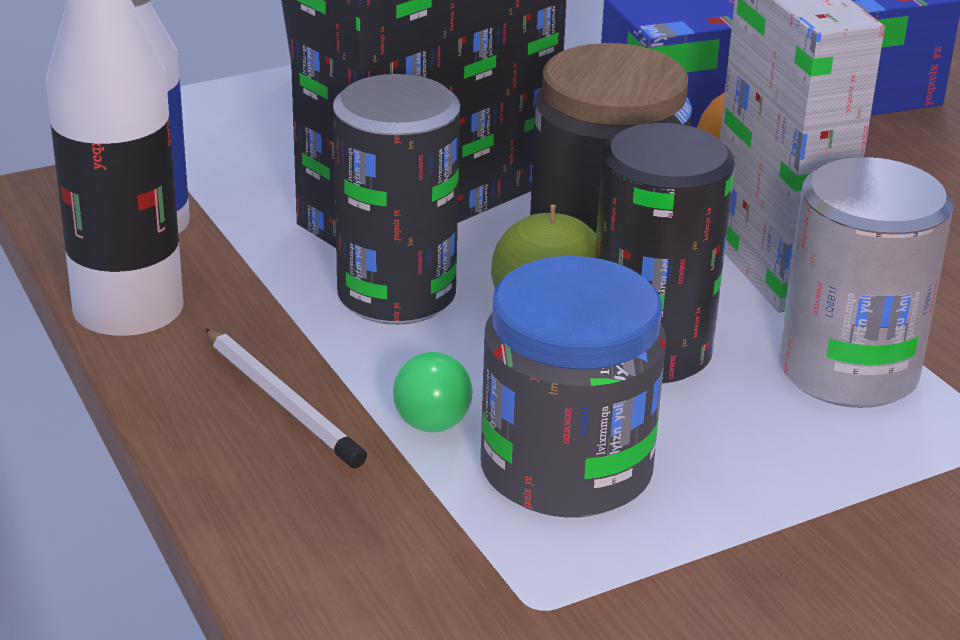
the depth at the ball seen at column 432, row 392?
Answer: The depth is 0.859 m.
the depth at the can seen at column 670, row 228?
Answer: The depth is 0.870 m.
the depth at the surface at column 403, row 437?
Answer: The depth is 0.880 m.
the depth at the surface at column 778, row 528?
Answer: The depth is 0.828 m.
